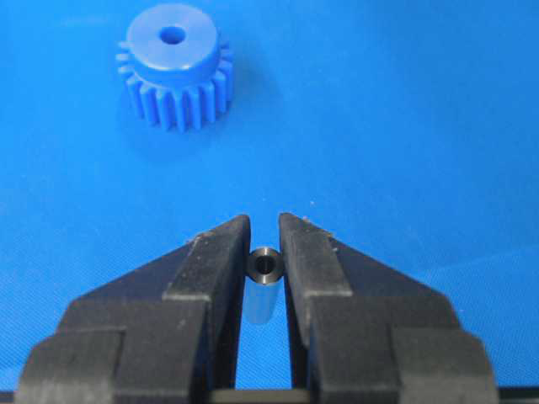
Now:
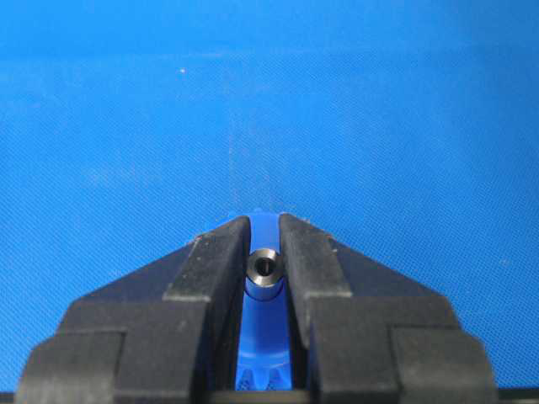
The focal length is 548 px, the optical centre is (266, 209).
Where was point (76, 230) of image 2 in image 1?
[58, 52]
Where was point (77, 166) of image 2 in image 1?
[57, 18]
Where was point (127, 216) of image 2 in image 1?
[92, 43]
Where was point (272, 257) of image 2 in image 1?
moved
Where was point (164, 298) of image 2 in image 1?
on the gripper
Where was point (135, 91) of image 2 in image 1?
out of view
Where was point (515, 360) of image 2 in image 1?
[347, 105]
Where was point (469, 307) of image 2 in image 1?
[318, 80]
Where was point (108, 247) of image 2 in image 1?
[80, 60]
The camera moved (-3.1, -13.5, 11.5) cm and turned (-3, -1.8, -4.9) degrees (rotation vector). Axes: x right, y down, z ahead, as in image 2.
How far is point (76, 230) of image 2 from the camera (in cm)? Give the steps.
Same point in image 1: (58, 52)
Lens distortion: small
Corrected for the turn = (58, 52) rotated by (3, 1.8, 4.9) degrees = (89, 6)
Parallax in y = 6 − 230 = -224 px
Pixels from centre = 6 − 209 = -203 px
Depth = (focal length × move down − pixels from centre × move ahead) ÷ parallax = (548 × (-13.5) − (-203) × 11.5) ÷ (-224) = (-7398 − (-2334.5)) ÷ (-224) = -5063.5 ÷ (-224) = 22.6 cm
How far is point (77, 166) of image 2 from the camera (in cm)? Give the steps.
Same point in image 1: (57, 18)
Lens distortion: small
Corrected for the turn = (57, 18) rotated by (3, 1.8, 4.9) degrees = (91, -29)
Parallax in y = -29 − 166 = -195 px
Pixels from centre = -29 − 209 = -238 px
Depth = (focal length × move down − pixels from centre × move ahead) ÷ parallax = (548 × (-13.5) − (-238) × 11.5) ÷ (-195) = (-7398 − (-2737)) ÷ (-195) = -4661 ÷ (-195) = 23.9 cm
